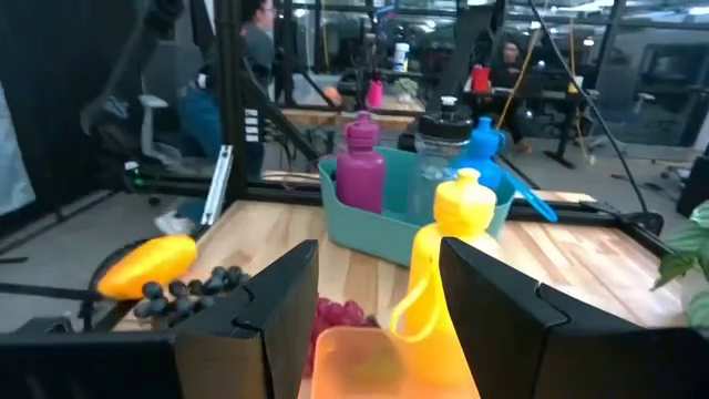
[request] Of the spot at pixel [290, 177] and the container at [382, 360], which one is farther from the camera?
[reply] The spot at pixel [290, 177]
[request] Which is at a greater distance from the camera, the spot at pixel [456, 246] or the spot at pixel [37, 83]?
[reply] The spot at pixel [37, 83]
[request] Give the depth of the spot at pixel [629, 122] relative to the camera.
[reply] Around 14.6 ft
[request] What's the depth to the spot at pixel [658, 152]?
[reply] Around 14.3 ft
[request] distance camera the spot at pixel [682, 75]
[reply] Around 14.0 ft
